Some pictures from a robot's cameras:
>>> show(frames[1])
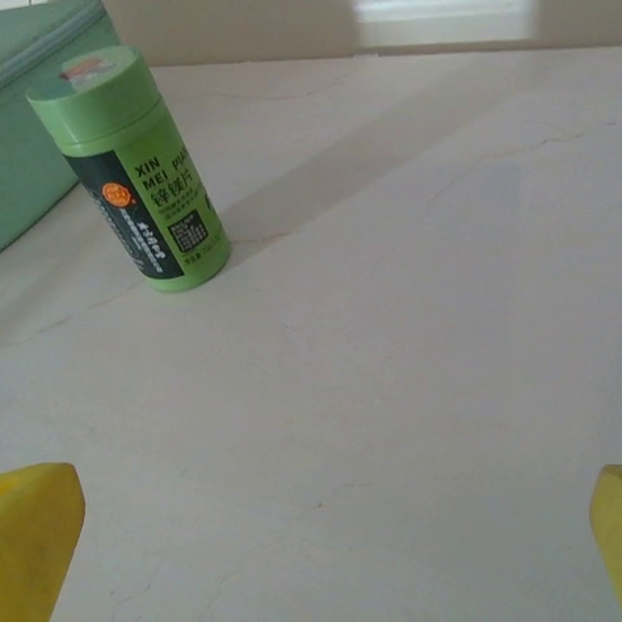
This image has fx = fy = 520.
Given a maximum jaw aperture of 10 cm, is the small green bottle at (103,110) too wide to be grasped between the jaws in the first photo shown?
No.
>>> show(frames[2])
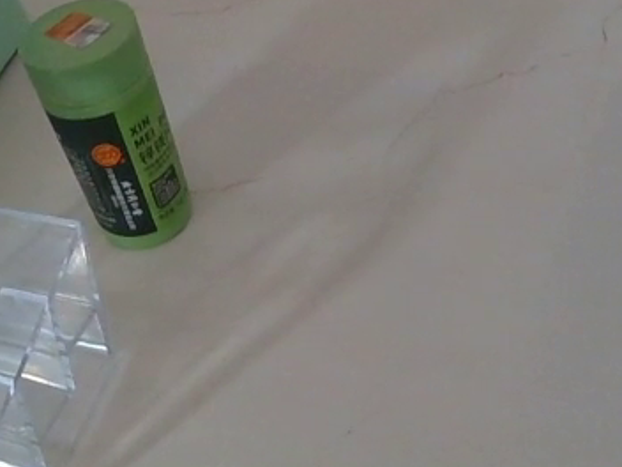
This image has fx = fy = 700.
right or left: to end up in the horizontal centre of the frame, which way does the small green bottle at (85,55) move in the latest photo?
right
